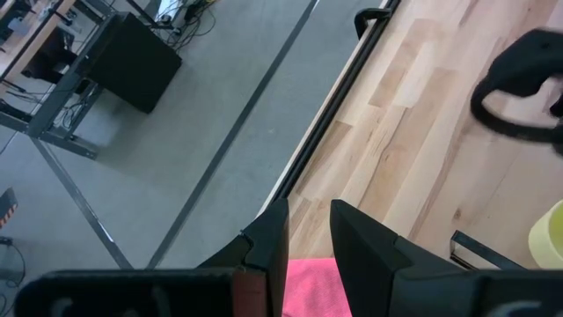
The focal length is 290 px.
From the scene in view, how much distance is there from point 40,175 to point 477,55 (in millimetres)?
3814

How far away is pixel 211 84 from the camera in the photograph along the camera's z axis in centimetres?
233.8

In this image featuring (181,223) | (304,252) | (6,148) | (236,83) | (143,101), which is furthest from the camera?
(6,148)

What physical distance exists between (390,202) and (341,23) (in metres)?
1.847

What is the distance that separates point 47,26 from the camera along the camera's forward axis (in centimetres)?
208.6

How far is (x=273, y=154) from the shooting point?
1747 millimetres

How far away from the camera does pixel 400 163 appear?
1.656 ft

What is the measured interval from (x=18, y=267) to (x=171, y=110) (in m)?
1.917

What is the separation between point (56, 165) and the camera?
2.893m

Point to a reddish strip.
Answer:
(251, 283)

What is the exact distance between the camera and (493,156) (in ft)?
1.455

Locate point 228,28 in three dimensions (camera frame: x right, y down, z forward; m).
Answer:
(-0.512, -1.216, 2.606)

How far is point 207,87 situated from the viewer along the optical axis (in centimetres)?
235.1

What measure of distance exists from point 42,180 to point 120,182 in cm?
127.6

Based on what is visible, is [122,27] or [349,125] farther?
[122,27]

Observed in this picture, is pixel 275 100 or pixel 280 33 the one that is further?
pixel 280 33

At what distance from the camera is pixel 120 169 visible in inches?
94.45

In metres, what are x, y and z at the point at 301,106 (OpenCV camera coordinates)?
(0.110, -0.343, 1.812)
